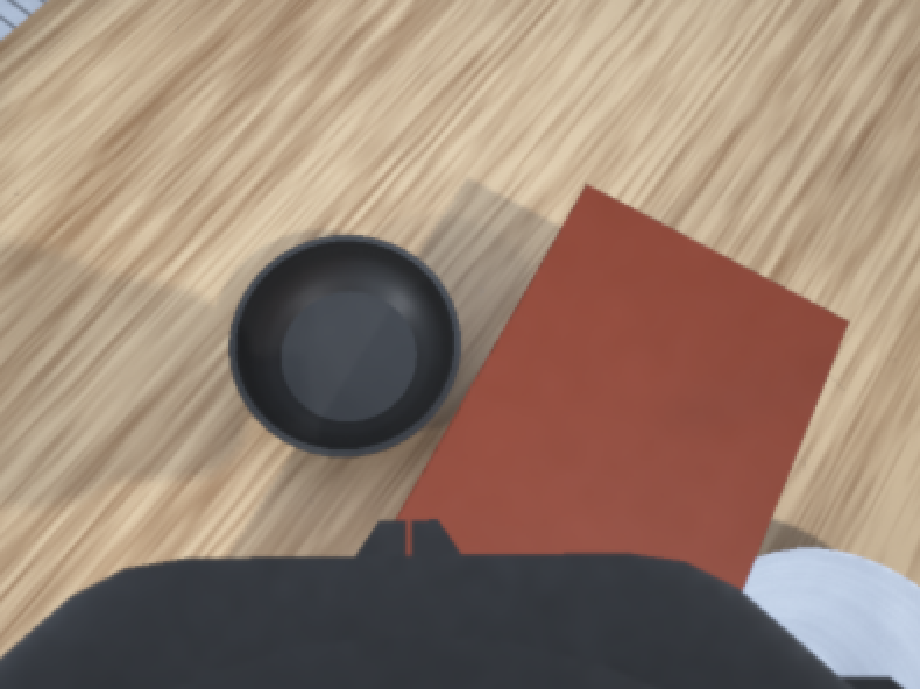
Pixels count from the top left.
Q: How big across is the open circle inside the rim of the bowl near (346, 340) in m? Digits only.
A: 0.09
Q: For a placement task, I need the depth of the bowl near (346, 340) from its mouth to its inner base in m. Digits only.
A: 0.02
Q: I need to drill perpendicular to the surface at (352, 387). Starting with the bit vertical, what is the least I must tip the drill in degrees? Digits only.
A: 0
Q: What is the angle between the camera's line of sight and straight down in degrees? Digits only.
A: 17
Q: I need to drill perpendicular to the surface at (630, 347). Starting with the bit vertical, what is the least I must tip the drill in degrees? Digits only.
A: 0
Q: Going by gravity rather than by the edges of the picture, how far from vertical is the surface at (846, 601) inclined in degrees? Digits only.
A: 43
